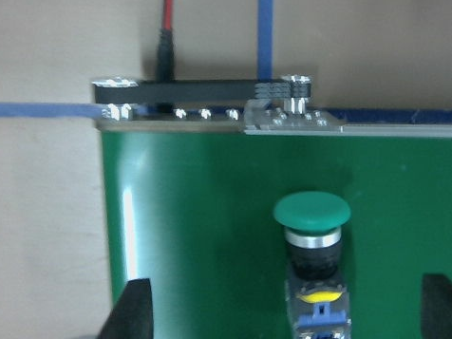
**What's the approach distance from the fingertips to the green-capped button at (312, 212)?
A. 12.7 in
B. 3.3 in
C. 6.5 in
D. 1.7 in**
B. 3.3 in

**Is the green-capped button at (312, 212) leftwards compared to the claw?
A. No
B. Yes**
A. No

